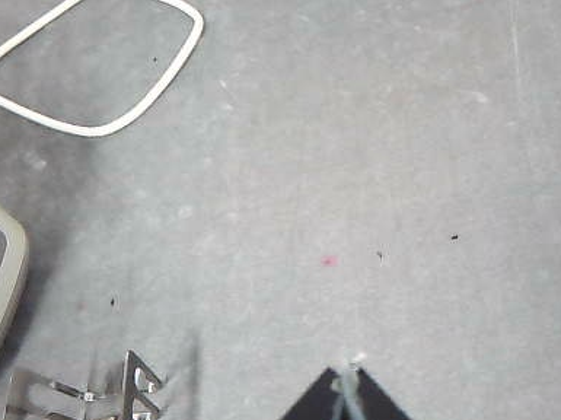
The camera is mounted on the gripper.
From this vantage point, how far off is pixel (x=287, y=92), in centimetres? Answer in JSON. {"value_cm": 54.8}
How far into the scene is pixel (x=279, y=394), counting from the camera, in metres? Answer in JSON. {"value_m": 0.414}
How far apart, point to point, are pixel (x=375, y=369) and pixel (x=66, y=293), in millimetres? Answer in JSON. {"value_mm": 238}
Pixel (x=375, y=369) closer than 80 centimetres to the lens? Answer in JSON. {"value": true}
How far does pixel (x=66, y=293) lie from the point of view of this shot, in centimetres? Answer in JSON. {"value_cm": 50.0}
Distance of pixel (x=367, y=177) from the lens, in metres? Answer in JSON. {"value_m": 0.482}
